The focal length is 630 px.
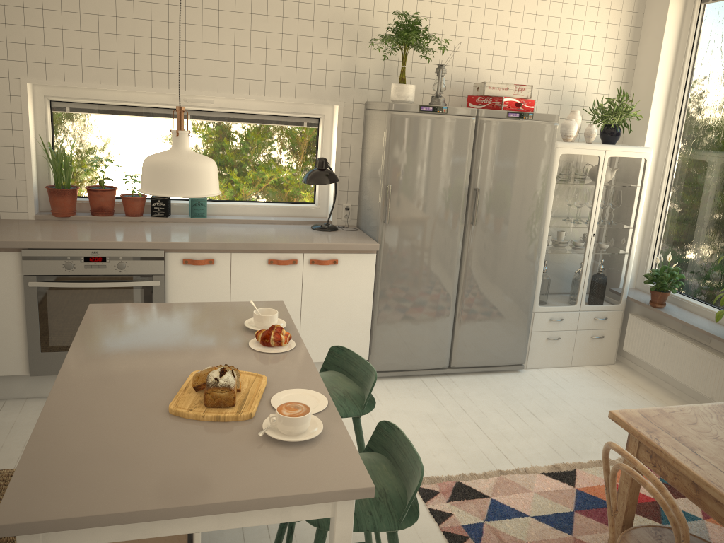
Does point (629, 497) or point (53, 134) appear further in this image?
point (53, 134)

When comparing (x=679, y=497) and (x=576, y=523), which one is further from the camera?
(x=679, y=497)

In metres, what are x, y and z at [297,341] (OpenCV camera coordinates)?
(-0.24, 0.27, 2.31)

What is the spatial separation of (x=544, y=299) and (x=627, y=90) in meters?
1.69

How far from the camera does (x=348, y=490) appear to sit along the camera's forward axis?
143cm

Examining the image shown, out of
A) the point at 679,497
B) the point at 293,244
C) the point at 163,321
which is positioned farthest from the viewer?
the point at 293,244

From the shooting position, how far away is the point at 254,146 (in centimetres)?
418

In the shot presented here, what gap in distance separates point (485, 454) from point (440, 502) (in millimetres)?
535

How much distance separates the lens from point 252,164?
4205 millimetres

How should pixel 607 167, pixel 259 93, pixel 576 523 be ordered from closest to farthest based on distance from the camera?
pixel 576 523, pixel 259 93, pixel 607 167

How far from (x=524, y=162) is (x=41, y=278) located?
2891mm

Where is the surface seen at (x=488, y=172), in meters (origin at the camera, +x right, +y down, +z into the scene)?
(0.79, -0.59, 3.92)

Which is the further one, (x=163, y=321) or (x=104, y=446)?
(x=163, y=321)

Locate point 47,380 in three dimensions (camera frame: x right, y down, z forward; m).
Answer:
(-1.77, 0.64, 3.54)

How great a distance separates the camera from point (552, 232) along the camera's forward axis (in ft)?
13.9

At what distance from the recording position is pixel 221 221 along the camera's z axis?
4.07 m

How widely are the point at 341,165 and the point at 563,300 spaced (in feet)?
5.92

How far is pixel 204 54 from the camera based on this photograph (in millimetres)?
3789

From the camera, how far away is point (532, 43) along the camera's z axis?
4.33 meters

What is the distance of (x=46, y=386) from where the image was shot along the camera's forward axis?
11.6 ft

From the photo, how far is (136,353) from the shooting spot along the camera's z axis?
6.90 ft

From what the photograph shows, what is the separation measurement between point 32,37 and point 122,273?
56.8 inches

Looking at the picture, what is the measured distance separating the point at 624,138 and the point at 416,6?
189 cm
